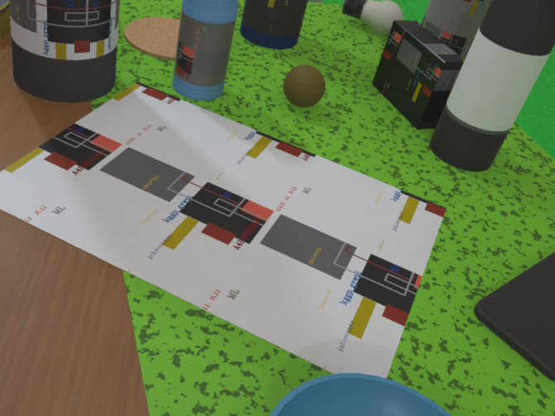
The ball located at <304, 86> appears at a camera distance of 57.7cm.
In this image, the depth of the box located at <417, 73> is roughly 60.8cm.
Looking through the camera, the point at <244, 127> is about 55.5cm away.
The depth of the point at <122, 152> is 48.8cm.
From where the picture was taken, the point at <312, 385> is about 32.4cm away.
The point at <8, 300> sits 35.6cm from the camera.
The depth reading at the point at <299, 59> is 68.6cm.
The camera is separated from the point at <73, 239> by 40.4cm.
